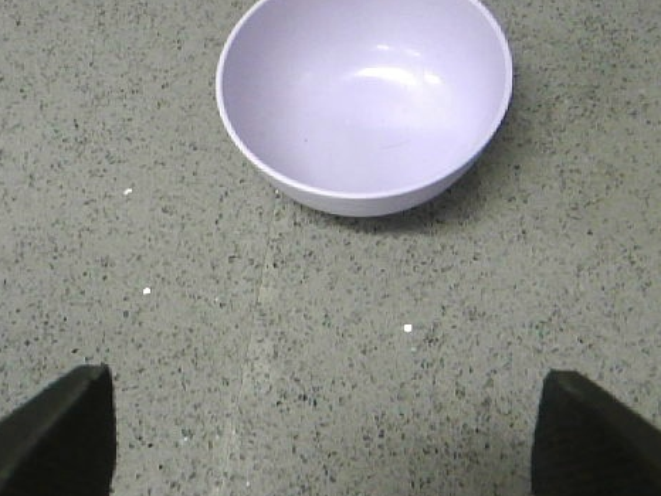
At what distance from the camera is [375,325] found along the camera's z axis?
32.3cm

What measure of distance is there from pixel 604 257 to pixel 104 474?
280 mm

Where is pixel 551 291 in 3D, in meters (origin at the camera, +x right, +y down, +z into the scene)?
(0.101, 0.020, 0.324)

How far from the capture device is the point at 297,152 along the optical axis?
0.35m

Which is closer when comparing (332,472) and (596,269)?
(332,472)

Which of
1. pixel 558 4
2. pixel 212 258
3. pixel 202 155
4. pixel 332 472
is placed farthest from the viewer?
pixel 558 4

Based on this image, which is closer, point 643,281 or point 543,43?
point 643,281

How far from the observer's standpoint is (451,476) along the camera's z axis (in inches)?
11.48

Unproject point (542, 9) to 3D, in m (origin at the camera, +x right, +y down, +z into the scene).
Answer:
(0.120, -0.136, 0.398)

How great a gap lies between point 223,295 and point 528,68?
0.20m

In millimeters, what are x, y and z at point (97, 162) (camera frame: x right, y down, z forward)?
(-126, -46, 378)

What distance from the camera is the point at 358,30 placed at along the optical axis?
0.36 meters

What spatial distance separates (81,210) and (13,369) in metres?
0.09

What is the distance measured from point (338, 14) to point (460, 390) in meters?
0.20

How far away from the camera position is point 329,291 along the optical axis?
33.2 centimetres

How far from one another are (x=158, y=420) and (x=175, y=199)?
0.375ft

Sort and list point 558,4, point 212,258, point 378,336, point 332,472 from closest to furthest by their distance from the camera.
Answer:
point 332,472 < point 378,336 < point 212,258 < point 558,4

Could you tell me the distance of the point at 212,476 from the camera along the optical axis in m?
0.30

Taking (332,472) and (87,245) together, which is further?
(87,245)

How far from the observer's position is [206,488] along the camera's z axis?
298 mm

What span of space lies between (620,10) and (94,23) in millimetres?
306

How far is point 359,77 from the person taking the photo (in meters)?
0.37

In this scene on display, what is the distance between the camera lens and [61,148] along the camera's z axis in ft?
1.26
